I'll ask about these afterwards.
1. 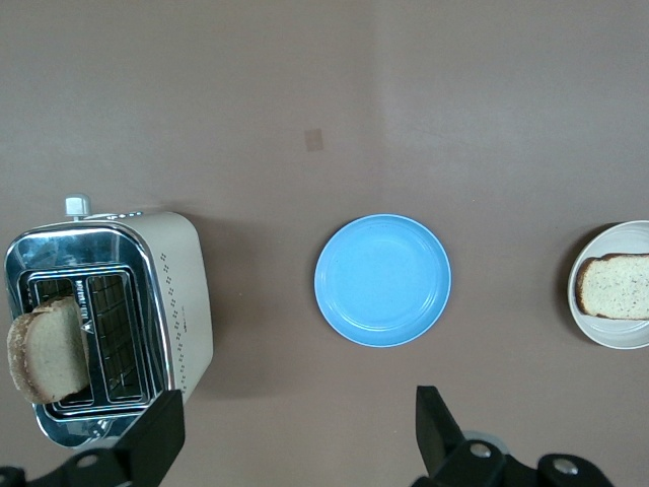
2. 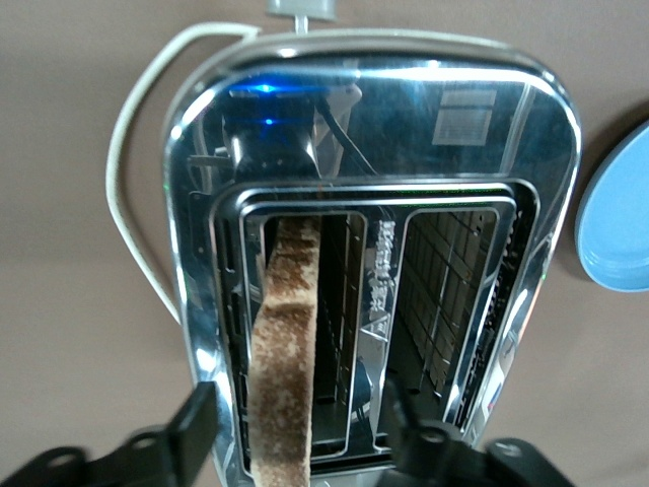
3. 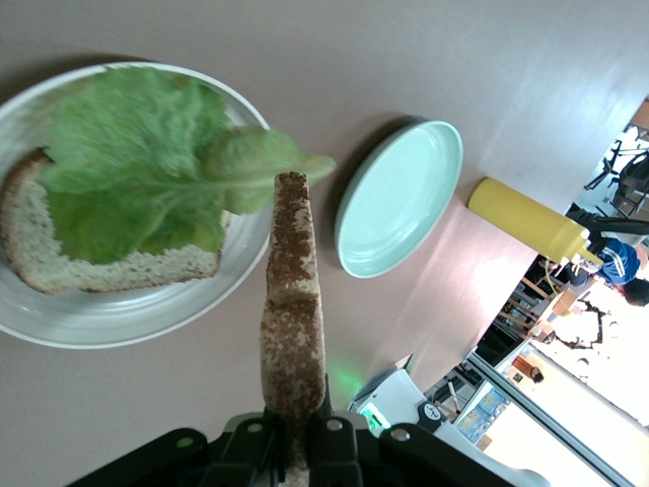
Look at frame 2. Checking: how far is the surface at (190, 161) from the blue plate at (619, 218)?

Approximately 41.6 cm.

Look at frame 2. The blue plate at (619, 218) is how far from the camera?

Approximately 37.9 cm.

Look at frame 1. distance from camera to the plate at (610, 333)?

Approximately 60.3 cm.

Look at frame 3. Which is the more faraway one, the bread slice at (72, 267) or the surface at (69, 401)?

The surface at (69, 401).

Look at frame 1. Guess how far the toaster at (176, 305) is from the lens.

Approximately 44.6 cm.

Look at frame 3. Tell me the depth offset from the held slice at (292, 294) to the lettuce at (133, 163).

Approximately 8.9 cm.

